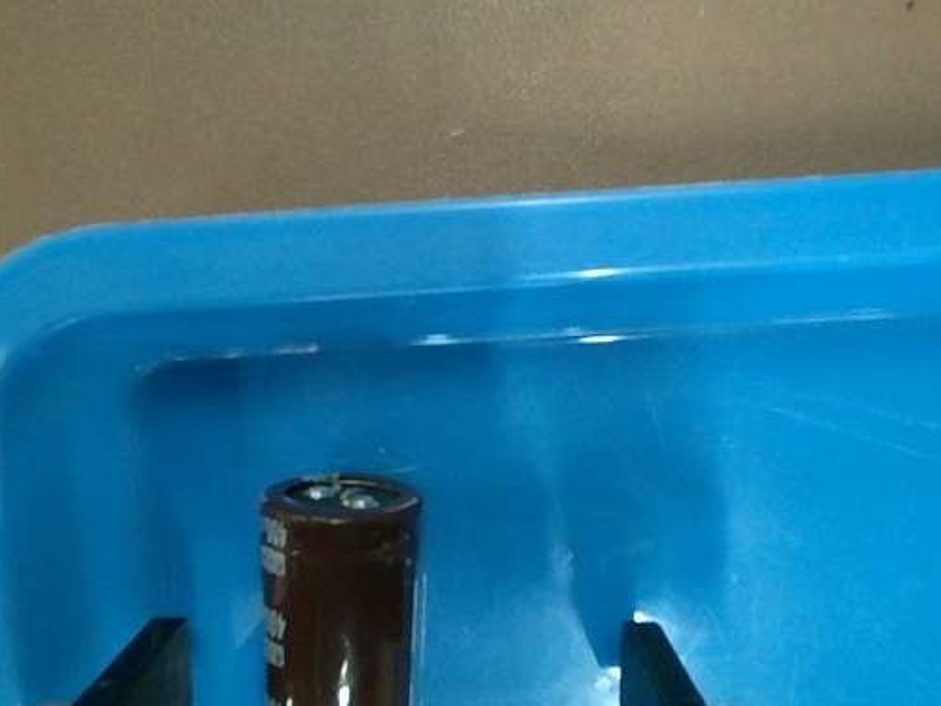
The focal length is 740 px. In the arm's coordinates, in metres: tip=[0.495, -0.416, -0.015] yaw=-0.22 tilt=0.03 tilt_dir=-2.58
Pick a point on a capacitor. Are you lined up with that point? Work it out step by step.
Capacitor: pixel (334, 651)
Spot straight below the gripper: (405, 662)
Offset right in the image ≈ -0.008 m
Offset up in the image ≈ 0.020 m
Image right, in the arm's axes = (cos(yaw), sin(yaw)) = (cos(-0.22), sin(-0.22)) = (0.976, -0.218)
Image up, in the arm's axes = (-sin(yaw), cos(yaw)) = (0.218, 0.976)
Move = offset right * image right + offset up * image up = -0.008 * (0.976, -0.218) + 0.020 * (0.218, 0.976) = (-0.003, 0.021) m
Target = tip + move = (0.495, -0.416) + (-0.003, 0.021) = (0.492, -0.395) m
Length of the move = sqrt((-0.003)^2 + 0.021^2) = 0.021 m
Lined up (within 0.02 m)? 0.021 >= 0.02, so no
